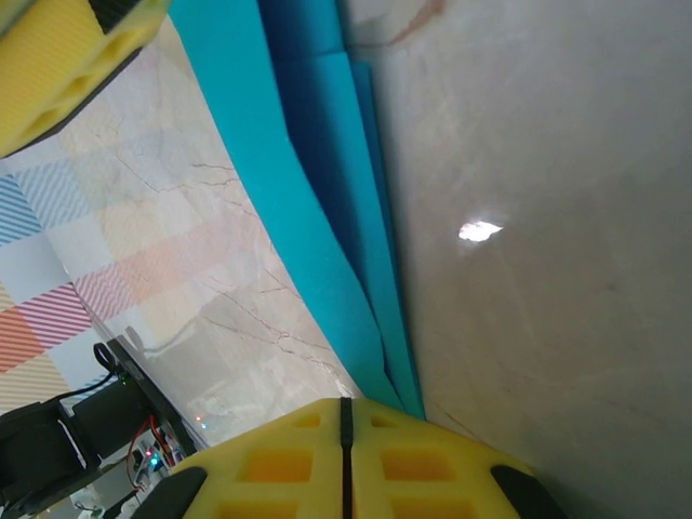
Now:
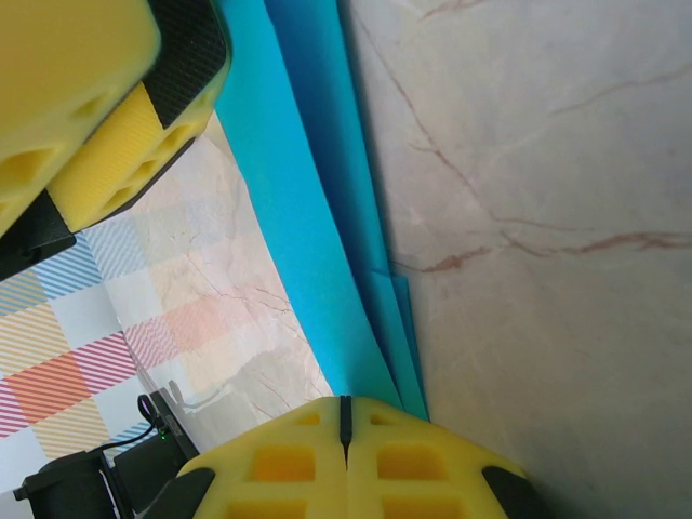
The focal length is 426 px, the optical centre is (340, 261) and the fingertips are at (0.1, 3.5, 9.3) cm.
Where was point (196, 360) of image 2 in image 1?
[155, 306]
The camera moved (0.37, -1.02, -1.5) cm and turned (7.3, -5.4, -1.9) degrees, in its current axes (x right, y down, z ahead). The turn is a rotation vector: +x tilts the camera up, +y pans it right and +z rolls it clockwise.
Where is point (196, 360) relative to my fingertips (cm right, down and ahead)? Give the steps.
In image 1: (155, 306)
Lens distortion: small
Without the rotation = (155, 306) rotated by (-7.3, 5.4, 1.9) degrees = (196, 354)
Parallax in y = 354 - 360 = -6 px, too small to triangulate
Depth: about 23.8 cm
Right of the camera = (x - centre x) * depth / focal length = (196 - 340) * 23.8 / 426 = -8.0 cm
Down from the camera = (y - centre y) * depth / focal length = (360 - 261) * 23.8 / 426 = 5.5 cm
Offset = (right, down, depth) - fingertips = (-8.0, 5.5, 23.8) - (0.1, 3.5, 9.3) = (-8.1, 2.0, 14.5) cm
Would the fingertips close on that exact spot? no
